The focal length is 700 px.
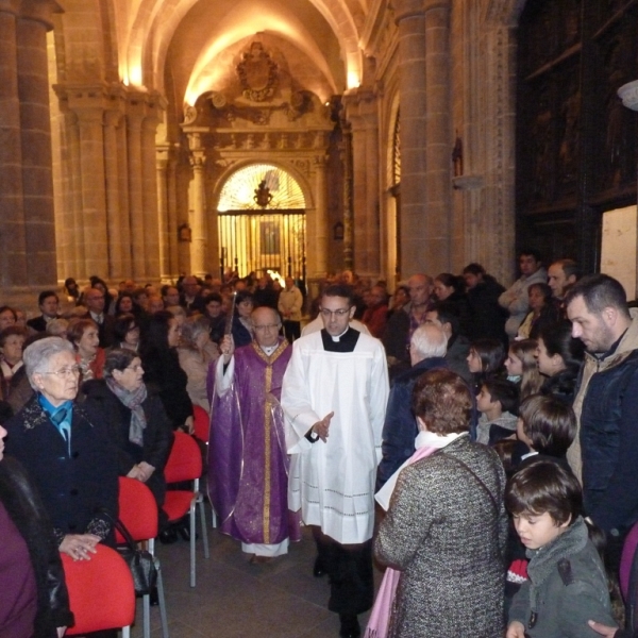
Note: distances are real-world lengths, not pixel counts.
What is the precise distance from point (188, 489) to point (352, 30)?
54.7 ft

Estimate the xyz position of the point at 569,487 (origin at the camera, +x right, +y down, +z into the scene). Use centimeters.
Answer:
(81, 54, 224)

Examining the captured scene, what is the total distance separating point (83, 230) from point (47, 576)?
1393cm

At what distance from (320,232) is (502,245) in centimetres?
1804

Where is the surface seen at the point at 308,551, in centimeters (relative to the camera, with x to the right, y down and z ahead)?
(-7, 168, 503)

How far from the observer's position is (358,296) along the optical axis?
10.6 m

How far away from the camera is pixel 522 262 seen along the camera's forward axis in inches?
249

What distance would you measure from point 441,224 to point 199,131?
57.7 ft

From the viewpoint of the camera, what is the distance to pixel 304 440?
3887 millimetres

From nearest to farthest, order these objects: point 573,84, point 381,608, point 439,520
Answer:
1. point 439,520
2. point 381,608
3. point 573,84

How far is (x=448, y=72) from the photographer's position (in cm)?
922

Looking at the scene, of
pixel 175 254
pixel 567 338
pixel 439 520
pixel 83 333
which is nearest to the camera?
pixel 439 520

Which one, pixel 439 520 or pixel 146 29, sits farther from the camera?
pixel 146 29

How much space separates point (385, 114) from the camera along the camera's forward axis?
1606 centimetres

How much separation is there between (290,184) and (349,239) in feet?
15.2

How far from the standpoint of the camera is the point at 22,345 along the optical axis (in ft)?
17.7

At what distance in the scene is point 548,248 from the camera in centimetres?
737

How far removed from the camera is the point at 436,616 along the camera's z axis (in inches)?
95.1

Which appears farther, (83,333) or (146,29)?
(146,29)

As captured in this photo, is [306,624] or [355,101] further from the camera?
[355,101]

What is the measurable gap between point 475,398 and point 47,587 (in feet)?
7.86

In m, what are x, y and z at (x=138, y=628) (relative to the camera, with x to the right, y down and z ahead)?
(-1.04, 1.78, 4.00)

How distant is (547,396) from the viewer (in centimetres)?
291
